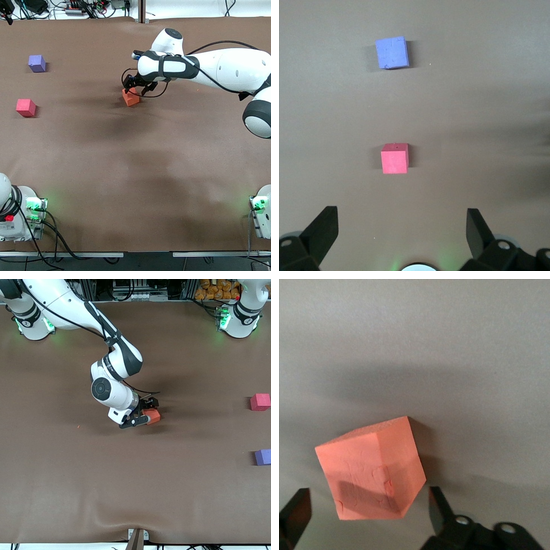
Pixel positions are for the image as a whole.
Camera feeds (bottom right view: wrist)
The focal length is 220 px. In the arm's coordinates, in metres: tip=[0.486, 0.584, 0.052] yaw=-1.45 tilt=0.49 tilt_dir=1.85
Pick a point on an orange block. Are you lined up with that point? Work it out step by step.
Orange block: pixel (372, 469)
Spot straight below the gripper: (370, 494)
Error right in the picture ≈ 0.012 m
Error up in the picture ≈ 0.030 m
Picture right, in the arm's axes = (cos(yaw), sin(yaw)) = (cos(-1.45), sin(-1.45)) = (0.121, -0.993)
Picture up, in the arm's axes = (-sin(yaw), cos(yaw)) = (0.993, 0.121)
Move = error right × picture right + error up × picture up = 0.012 × (0.121, -0.993) + 0.030 × (0.993, 0.121) = (0.031, -0.008) m
New position = tip + move = (0.486, 0.584) + (0.031, -0.008) = (0.517, 0.576) m
Length of the move = √(0.031² + (-0.008)²) = 0.032 m
Lined up (within 0.02 m)? 0.032 ≥ 0.02, so no
